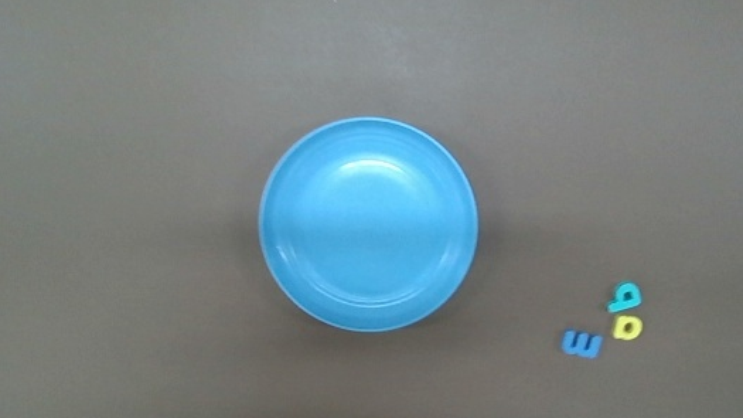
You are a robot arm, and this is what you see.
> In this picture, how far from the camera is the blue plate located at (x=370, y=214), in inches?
20.2 in.
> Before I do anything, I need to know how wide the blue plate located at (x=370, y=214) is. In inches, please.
7.7 in.
